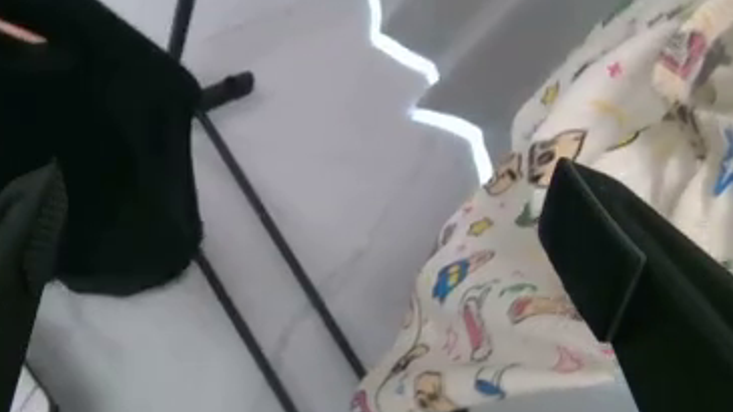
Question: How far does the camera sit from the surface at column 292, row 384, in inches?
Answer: 42.9

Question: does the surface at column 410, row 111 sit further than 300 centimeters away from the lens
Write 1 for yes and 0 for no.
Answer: 0

